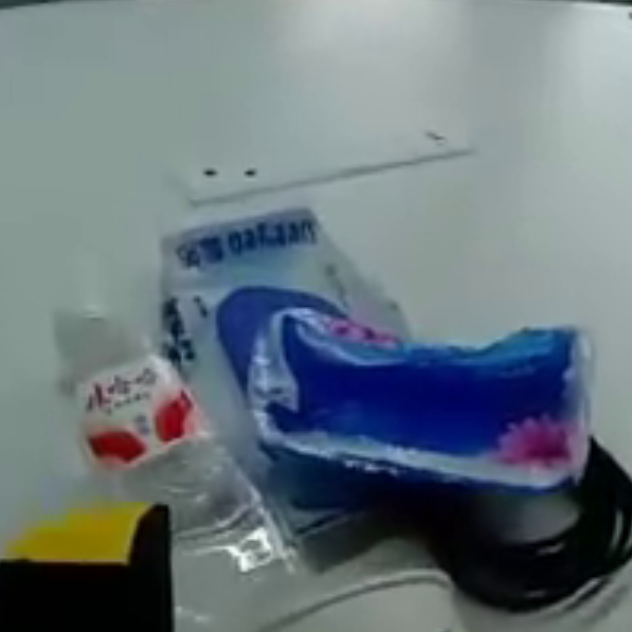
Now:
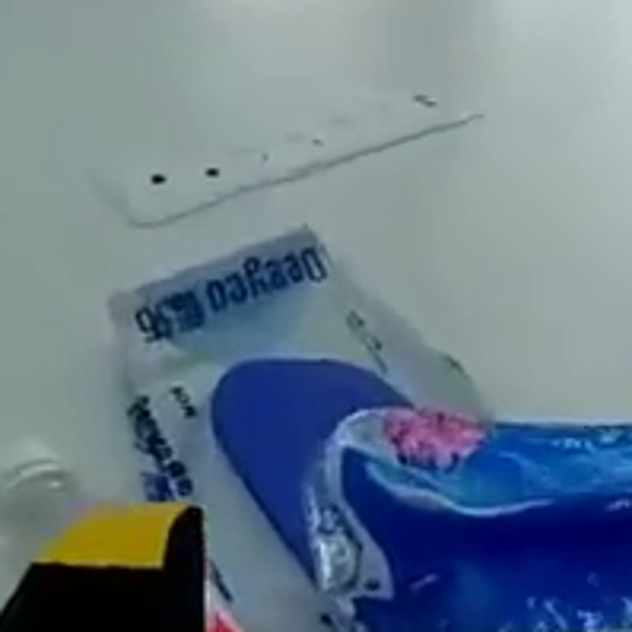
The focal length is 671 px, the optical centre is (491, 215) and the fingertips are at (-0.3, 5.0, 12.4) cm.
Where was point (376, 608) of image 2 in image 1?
[283, 412]
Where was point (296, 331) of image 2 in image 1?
[288, 273]
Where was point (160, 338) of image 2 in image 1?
[191, 265]
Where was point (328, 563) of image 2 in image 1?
[261, 379]
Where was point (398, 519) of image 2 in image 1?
[311, 364]
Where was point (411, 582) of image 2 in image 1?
[312, 409]
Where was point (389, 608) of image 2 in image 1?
[292, 415]
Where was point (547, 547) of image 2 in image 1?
[406, 399]
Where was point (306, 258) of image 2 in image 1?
[304, 228]
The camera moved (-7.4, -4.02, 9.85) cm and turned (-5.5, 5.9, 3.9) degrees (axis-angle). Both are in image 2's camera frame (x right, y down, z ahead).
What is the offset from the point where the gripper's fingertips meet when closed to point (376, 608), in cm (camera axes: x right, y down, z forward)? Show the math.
In image 1: (283, 412)
Lens distortion: too large to triangulate
Depth by eye ≈ 15.0 cm
Right of the camera ≈ -3.0 cm
Down from the camera ≈ 10.2 cm
Offset = (right, down, depth) − fingertips = (-3.0, 10.2, 15.0) − (-0.3, 5.0, 12.4) = (-2.7, 5.2, 2.6) cm
Between the fingers? no
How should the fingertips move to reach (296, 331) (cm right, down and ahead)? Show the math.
In image 1: (288, 273)
Lens distortion: small
Without the rotation = (288, 273) rotated by (5.5, -5.9, -3.9) degrees = (213, 226)
Disparity in y = 226 − 331 = -105 px
Pixels from centre = 226 − 215 = 11 px
Depth = (focal length × move down − pixels from centre × move ahead) / disparity = (671 × (-4.02) − 11 × 9.85) / (-105) = (-2697.42 − 108.35) / (-105) = -2805.77 / (-105) = 26.7 cm
Right of the camera ≈ -8.1 cm
Down from the camera ≈ 4.9 cm
Offset = (right, down, depth) − fingertips = (-8.1, 4.9, 26.7) − (-0.3, 5.0, 12.4) = (-7.8, -0.1, 14.3) cm
Between the fingers? no
